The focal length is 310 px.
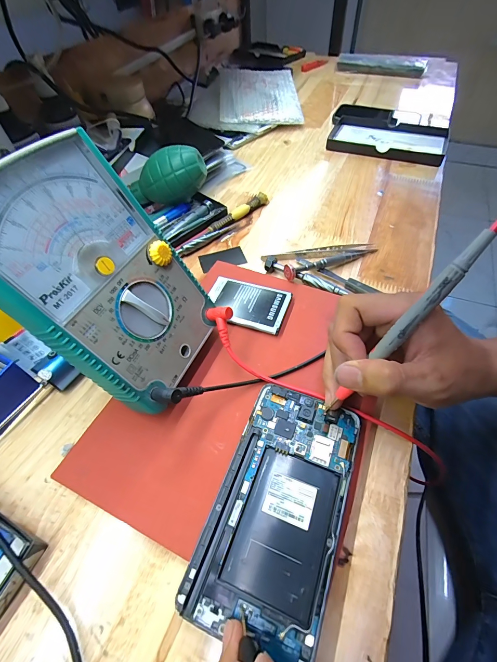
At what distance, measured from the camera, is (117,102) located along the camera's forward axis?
0.496 m

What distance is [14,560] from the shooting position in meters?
0.180

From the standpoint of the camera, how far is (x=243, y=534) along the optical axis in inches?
7.57

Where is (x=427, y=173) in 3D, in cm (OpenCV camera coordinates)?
(27.2, -24.1, 47.6)

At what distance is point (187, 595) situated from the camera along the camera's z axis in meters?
0.175

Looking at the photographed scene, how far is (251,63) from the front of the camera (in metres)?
0.862

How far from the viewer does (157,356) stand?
8.83 inches

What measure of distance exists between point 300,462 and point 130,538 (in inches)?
4.73

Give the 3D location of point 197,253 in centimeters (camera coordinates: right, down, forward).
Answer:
(-6.1, -9.2, 36.9)

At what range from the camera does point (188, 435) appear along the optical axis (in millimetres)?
232

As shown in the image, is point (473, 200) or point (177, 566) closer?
point (177, 566)

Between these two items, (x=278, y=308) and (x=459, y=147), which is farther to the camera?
(x=459, y=147)

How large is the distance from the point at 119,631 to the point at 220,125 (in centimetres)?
65.2

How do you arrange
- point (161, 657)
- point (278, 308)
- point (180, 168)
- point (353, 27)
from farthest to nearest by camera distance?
point (353, 27), point (180, 168), point (278, 308), point (161, 657)

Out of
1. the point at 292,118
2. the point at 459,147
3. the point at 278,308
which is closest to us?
the point at 278,308

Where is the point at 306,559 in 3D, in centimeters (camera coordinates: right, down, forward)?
(3.4, 13.5, 18.4)

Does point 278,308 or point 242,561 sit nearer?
point 242,561

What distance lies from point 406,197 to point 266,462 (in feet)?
1.308

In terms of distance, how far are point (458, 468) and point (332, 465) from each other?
0.954 feet

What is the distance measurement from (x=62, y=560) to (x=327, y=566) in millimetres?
163

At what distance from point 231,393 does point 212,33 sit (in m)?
0.872

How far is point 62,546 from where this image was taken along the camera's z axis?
20.0cm

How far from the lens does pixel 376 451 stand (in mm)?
228
